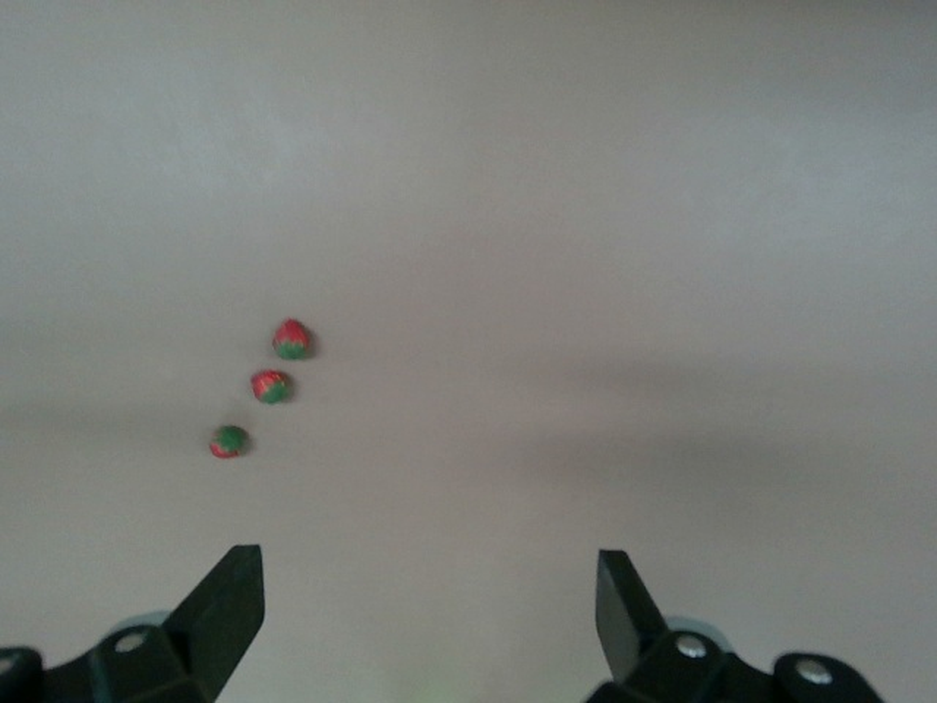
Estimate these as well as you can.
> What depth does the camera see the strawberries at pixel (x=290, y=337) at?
About 53.8 cm
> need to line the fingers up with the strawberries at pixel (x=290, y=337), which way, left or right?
Left
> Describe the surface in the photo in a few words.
A plain, pale greyish surface
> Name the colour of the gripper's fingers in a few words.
Black
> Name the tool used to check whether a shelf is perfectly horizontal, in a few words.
A spirit level
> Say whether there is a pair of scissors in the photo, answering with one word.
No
